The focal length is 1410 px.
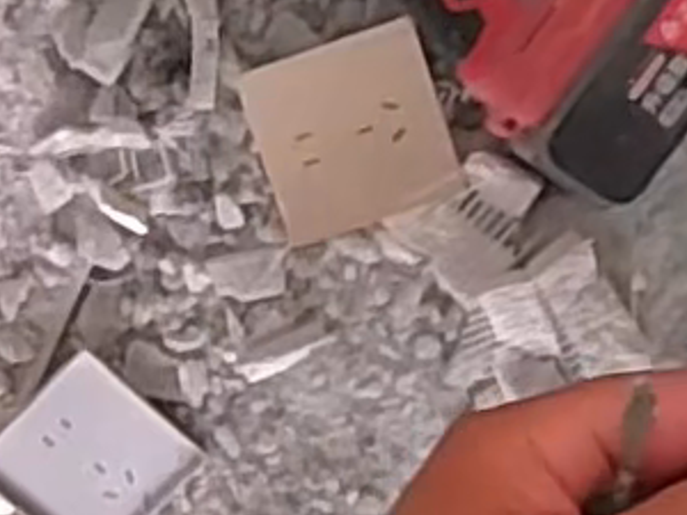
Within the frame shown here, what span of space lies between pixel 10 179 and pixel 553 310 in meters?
0.267

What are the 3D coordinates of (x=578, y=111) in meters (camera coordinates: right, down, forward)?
(0.098, -0.062, 0.609)

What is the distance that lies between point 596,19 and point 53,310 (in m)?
0.289

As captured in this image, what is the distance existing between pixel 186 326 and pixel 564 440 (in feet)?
1.385

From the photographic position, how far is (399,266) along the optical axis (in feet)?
2.260

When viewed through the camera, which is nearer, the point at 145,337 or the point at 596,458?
the point at 596,458

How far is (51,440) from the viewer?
689mm

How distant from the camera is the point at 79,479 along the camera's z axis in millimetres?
694

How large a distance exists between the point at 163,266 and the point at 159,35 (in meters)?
0.114

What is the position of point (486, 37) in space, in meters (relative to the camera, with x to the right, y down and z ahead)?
(0.061, -0.094, 0.615)

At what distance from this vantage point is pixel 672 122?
60.9 cm

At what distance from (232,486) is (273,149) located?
0.570 feet

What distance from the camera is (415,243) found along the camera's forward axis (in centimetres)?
67.9

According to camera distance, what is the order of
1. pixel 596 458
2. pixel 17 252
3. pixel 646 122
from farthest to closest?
pixel 17 252
pixel 646 122
pixel 596 458

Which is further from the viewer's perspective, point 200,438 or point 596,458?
point 200,438

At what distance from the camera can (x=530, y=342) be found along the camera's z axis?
681 mm

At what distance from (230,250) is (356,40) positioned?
0.120 m

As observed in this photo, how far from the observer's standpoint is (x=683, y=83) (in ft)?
1.999

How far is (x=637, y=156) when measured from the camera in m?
0.613

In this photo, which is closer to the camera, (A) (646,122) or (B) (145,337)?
(A) (646,122)

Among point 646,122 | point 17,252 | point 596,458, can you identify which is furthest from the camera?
point 17,252

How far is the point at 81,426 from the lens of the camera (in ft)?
2.267

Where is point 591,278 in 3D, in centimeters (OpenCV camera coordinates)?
(11.6, 1.0, 67.9)
